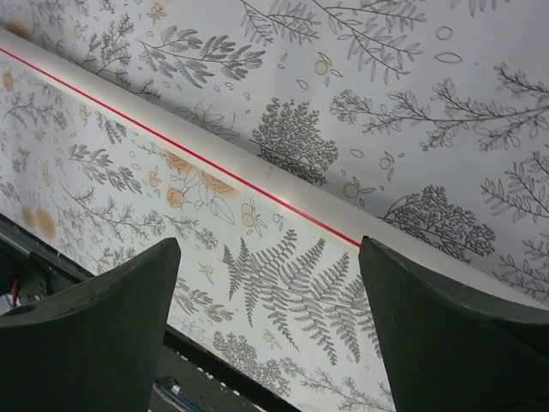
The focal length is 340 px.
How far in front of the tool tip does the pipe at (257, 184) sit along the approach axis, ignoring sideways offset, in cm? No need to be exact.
6 cm in the pointing direction.

